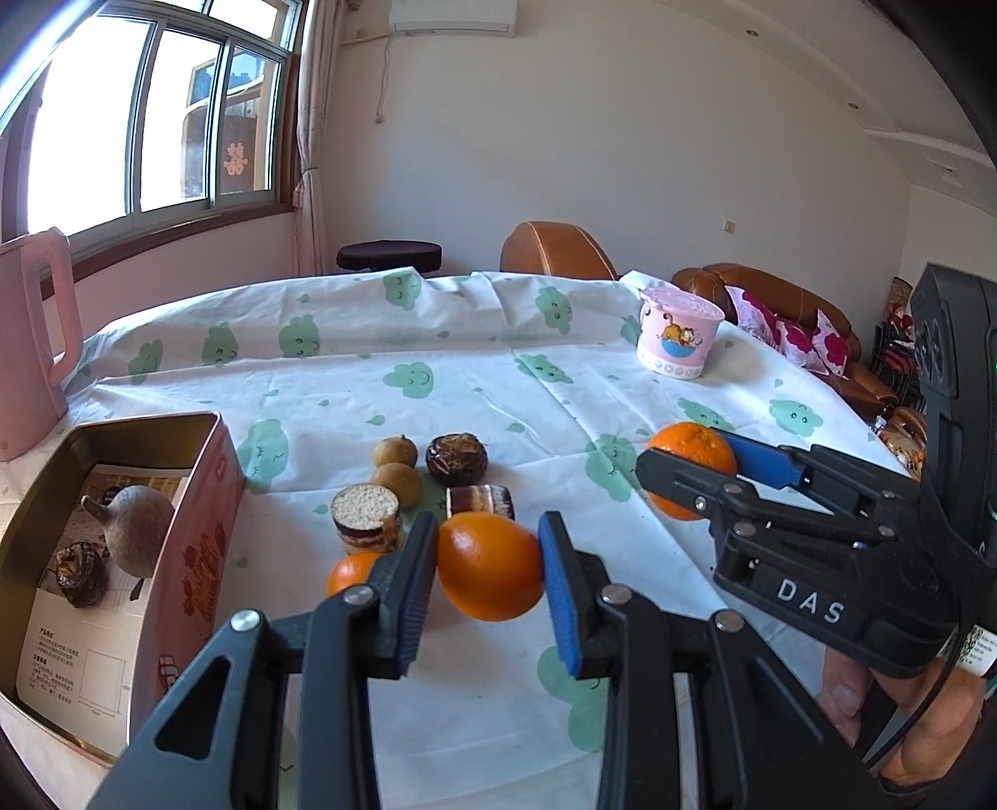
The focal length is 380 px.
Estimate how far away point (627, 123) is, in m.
1.765
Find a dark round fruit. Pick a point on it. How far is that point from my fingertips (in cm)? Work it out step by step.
Where the fingertips would meet: at (487, 525), depth ≈ 13.1 cm
Dark round fruit: at (455, 457), depth ≈ 21.7 cm
Ahead = object depth - fingertip depth = 21.7 - 13.1 = 8.6 cm
Right of the fingertips ≈ -1.9 cm
Down from the fingertips ≈ -1.7 cm
Total distance = sqrt(ahead^2 + right^2 + down^2) = sqrt(8.6^2 + (-1.9)^2 + (-1.7)^2) = 9.0 cm
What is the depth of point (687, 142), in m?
1.794
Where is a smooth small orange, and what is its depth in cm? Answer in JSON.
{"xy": [490, 561], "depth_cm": 10.5}
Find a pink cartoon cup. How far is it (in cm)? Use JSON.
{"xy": [680, 321], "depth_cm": 35.7}
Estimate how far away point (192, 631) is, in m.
0.105
